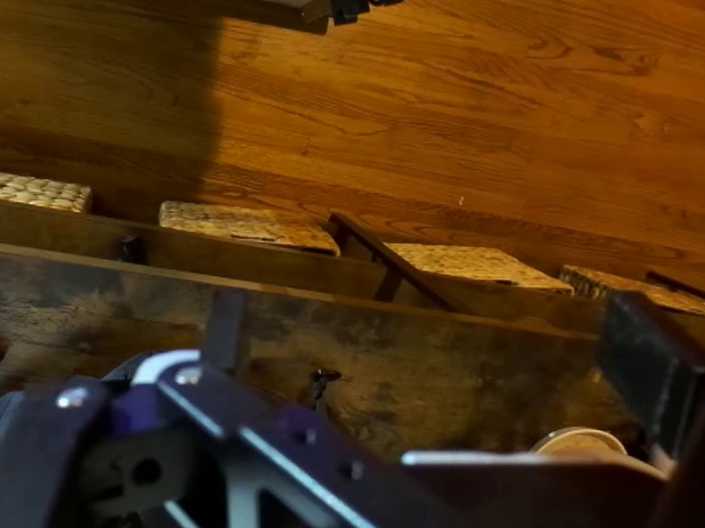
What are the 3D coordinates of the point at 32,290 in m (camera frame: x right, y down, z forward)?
(-0.318, 0.027, 0.627)

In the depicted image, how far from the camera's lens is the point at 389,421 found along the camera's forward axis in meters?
0.781

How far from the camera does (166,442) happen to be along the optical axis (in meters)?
0.111

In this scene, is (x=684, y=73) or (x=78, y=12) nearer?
(x=78, y=12)

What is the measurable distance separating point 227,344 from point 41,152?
1.349 meters

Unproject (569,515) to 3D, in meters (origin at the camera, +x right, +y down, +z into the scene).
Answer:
(0.028, 0.033, 0.089)

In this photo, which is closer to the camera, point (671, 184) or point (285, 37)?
point (285, 37)

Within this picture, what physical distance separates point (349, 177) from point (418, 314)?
2.622ft

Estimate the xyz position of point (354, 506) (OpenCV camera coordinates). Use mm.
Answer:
(0, 29, 79)

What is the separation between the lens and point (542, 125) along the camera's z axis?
5.304ft

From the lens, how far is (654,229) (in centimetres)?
179.9

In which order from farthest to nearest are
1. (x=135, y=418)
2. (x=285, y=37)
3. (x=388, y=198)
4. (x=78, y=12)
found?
1. (x=388, y=198)
2. (x=285, y=37)
3. (x=78, y=12)
4. (x=135, y=418)

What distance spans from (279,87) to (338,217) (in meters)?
0.310

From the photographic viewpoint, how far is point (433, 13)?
146.0 centimetres

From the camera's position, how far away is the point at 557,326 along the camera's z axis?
1238mm

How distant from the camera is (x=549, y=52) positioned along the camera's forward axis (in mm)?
1569

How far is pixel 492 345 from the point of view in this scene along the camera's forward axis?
31.24 inches

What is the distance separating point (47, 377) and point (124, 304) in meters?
0.109

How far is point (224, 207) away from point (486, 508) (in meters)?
1.356

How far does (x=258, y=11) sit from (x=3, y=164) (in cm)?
61.4

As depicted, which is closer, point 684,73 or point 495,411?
point 495,411

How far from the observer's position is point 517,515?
0.088m

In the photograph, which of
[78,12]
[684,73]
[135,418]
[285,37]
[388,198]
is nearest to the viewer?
[135,418]
